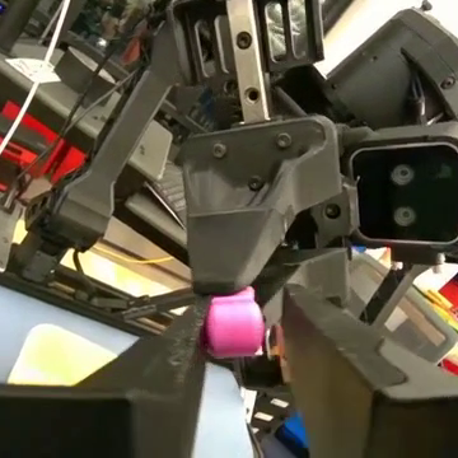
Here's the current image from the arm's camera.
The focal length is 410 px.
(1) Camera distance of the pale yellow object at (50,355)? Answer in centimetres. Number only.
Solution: 44.1
